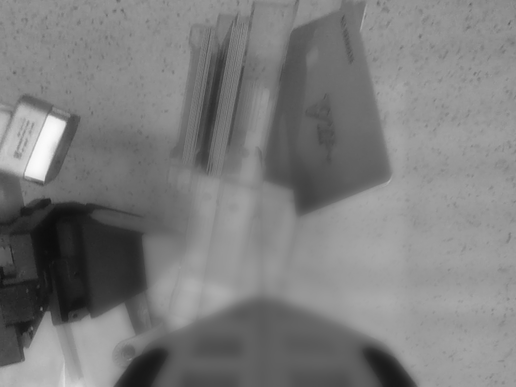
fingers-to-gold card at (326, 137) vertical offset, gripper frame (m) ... up: 0.03
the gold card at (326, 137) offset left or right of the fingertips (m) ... right: 0.03
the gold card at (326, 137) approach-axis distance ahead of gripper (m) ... 0.07
